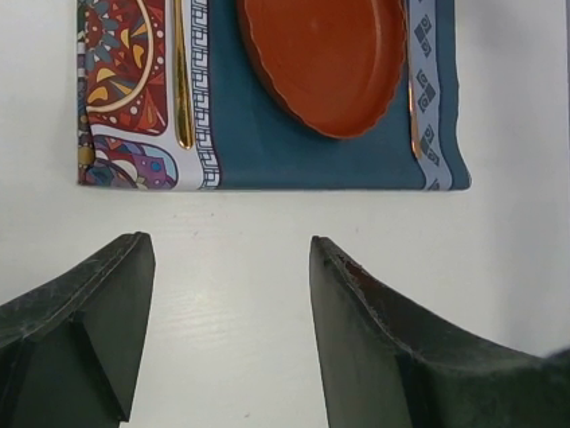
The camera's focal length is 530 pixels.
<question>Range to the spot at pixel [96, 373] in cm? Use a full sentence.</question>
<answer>Along the camera's viewing axis, the spot at pixel [96, 373] is 9.5 cm out.</answer>
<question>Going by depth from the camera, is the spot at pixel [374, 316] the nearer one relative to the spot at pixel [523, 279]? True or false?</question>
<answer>True.</answer>
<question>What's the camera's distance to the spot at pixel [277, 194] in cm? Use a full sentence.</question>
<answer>Along the camera's viewing axis, the spot at pixel [277, 194] is 37.1 cm out.</answer>
